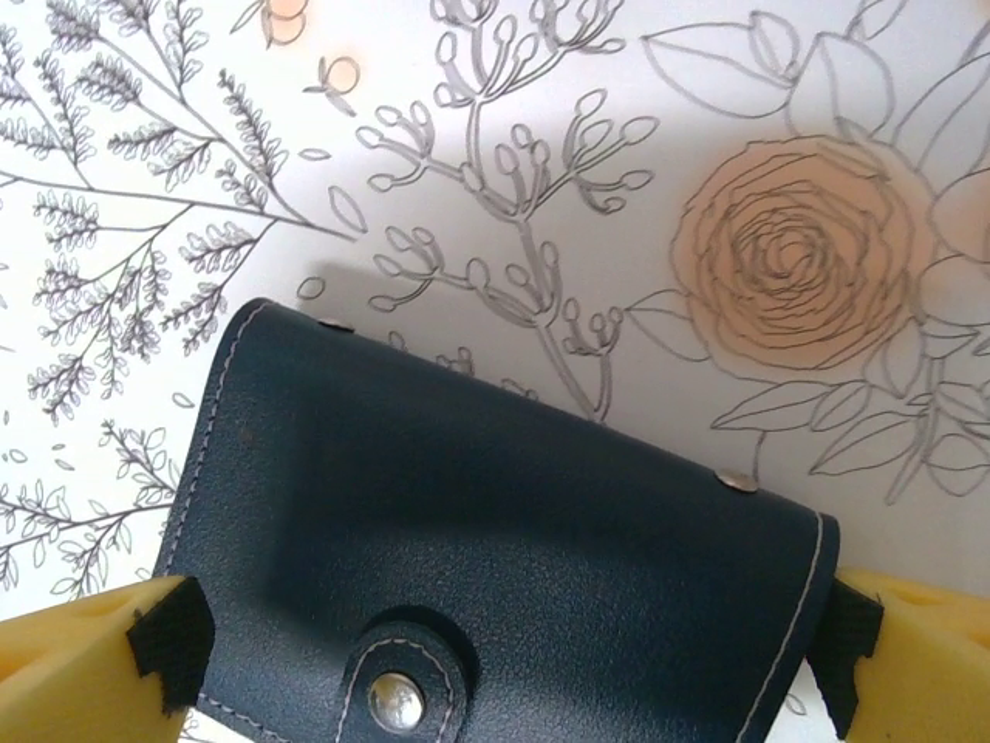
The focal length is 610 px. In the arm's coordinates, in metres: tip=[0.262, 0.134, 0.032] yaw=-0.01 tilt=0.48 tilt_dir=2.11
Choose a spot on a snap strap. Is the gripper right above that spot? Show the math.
Snap strap: pixel (399, 692)
Where the gripper would land: (507, 601)
Gap right in the image: about -0.016 m
Gap up in the image: about -0.014 m
Image right, in the arm's axes = (cos(yaw), sin(yaw)) = (cos(-0.01), sin(-0.01)) = (1.000, -0.010)
Image up, in the arm's axes = (-sin(yaw), cos(yaw)) = (0.010, 1.000)
Move = gap right * image right + gap up * image up = -0.016 * (1.000, -0.010) + (-0.014) * (0.010, 1.000) = (-0.016, -0.014) m
New position = tip + move = (0.262, 0.134) + (-0.016, -0.014) = (0.246, 0.120) m
Distance to move = sqrt((-0.016)^2 + (-0.014)^2) = 0.021 m
Lined up (within 0.02 m)? 0.021 >= 0.02, so no
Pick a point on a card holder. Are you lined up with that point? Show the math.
Card holder: pixel (495, 527)
Where the gripper would land: (507, 601)
Gap right in the image: about -0.001 m
Gap up in the image: about 0.012 m
Image right, in the arm's axes = (cos(yaw), sin(yaw)) = (cos(-0.01), sin(-0.01)) = (1.000, -0.010)
Image up, in the arm's axes = (-sin(yaw), cos(yaw)) = (0.010, 1.000)
Move = gap right * image right + gap up * image up = -0.001 * (1.000, -0.010) + 0.012 * (0.010, 1.000) = (-0.001, 0.012) m
New position = tip + move = (0.262, 0.134) + (-0.001, 0.012) = (0.261, 0.146) m
Distance to move = sqrt((-0.001)^2 + 0.012^2) = 0.012 m
Lined up (within 0.02 m)? 0.012 < 0.02, so yes
